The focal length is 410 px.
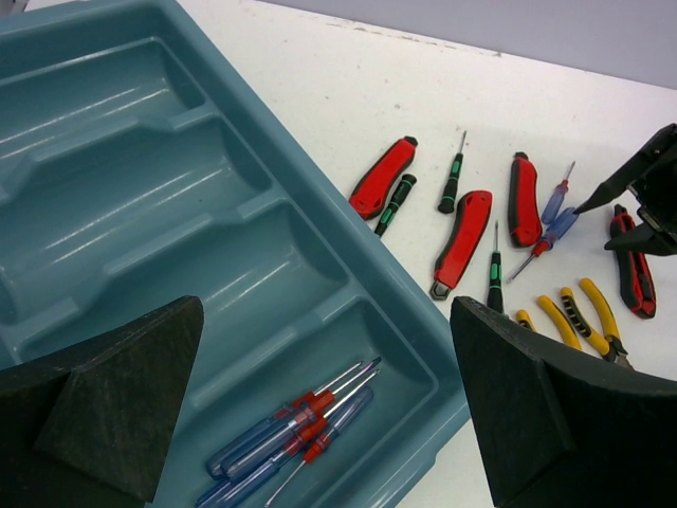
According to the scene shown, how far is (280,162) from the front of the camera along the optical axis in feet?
1.252

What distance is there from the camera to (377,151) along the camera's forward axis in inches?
20.36

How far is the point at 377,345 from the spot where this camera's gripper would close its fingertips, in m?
0.258

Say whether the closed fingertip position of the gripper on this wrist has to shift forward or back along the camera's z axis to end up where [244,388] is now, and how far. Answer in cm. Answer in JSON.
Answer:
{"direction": "forward", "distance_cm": 17.8}

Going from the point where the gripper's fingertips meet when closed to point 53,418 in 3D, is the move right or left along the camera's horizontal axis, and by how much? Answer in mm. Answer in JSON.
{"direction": "left", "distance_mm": 46}

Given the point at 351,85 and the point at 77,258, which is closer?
the point at 77,258

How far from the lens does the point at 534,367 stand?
0.281 feet

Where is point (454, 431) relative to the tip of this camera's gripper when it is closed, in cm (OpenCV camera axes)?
(9.0, 11.2, 15.8)

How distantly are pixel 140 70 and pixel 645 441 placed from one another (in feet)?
1.709

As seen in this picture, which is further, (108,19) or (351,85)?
(351,85)

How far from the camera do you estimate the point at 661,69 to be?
0.708 meters

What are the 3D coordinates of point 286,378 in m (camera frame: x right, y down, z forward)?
(-0.048, 0.104, 0.362)

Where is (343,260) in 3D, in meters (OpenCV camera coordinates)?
(0.002, 0.001, 0.378)

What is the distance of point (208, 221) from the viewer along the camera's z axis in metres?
0.342

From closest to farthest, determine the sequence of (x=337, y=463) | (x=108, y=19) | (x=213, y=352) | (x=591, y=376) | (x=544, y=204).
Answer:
(x=591, y=376) < (x=337, y=463) < (x=213, y=352) < (x=108, y=19) < (x=544, y=204)

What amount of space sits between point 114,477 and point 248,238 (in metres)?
0.308

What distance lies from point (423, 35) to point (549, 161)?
273 mm

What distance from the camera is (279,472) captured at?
0.336 metres

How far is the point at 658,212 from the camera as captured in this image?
1.297ft

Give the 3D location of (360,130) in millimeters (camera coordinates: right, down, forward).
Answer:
(24, -164, 525)

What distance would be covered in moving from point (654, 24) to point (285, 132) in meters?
0.641

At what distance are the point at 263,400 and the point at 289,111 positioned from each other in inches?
13.51

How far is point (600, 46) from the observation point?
663mm

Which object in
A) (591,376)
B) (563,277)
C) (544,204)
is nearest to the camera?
(591,376)

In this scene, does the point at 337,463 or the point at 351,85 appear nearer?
the point at 337,463

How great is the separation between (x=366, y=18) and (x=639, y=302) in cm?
53.6

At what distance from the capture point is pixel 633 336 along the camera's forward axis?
491 mm
